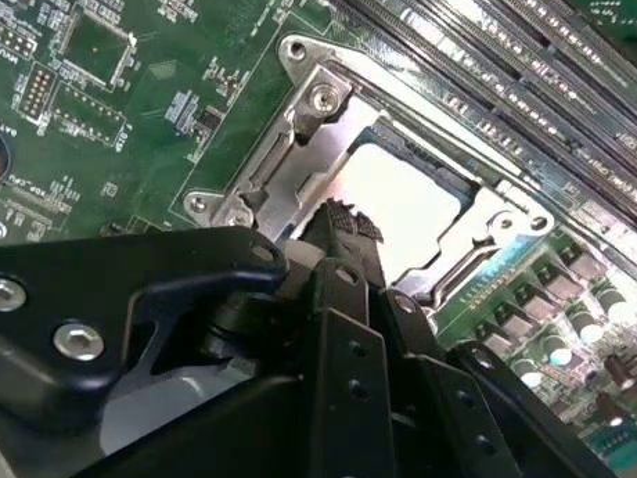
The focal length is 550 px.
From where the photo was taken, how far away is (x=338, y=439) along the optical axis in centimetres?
6.9

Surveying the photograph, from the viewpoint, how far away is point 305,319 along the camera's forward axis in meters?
0.105

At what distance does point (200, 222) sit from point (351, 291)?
78mm

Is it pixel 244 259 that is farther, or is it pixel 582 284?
pixel 582 284

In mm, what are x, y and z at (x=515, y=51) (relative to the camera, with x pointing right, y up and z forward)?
(52, 49, 149)

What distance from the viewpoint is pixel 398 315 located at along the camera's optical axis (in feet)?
0.387

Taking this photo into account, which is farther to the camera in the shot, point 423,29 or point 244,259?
point 423,29

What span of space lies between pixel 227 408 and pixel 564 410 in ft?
0.651

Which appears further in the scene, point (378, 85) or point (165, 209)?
point (165, 209)

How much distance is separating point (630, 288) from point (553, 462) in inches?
4.88

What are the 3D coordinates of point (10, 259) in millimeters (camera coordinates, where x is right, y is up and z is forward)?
(-43, -3, 75)

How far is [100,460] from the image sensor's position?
6.2 centimetres

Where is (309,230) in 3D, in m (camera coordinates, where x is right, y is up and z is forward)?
(-0.003, 0.002, 0.161)

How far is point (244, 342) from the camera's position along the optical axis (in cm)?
10.7

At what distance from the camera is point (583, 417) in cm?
23.1

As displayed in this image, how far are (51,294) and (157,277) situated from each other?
1.8 cm

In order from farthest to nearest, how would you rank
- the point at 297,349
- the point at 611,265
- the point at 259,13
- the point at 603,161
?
the point at 611,265 → the point at 603,161 → the point at 259,13 → the point at 297,349

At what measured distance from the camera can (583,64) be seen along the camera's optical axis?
151 mm

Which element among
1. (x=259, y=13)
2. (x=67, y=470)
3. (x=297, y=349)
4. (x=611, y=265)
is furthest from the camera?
(x=611, y=265)

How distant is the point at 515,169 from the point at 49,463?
14.7 centimetres

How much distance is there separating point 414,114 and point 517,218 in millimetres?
48

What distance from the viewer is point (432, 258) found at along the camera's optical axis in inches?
7.05

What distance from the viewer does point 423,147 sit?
0.161 meters
